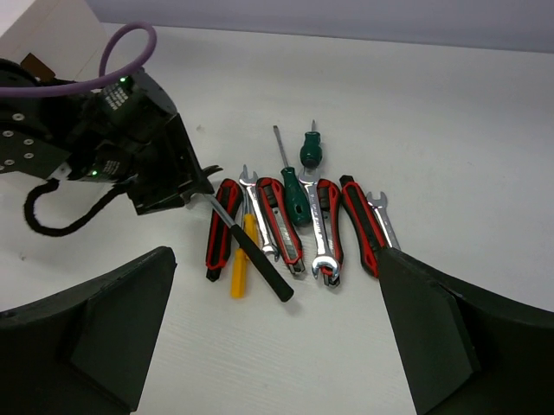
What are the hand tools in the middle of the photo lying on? They are lying on a flat white surface.
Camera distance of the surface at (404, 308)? 11.7cm
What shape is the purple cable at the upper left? It bends round in a curved loop.
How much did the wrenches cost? The photo gives no way to tell what the wrenches cost.
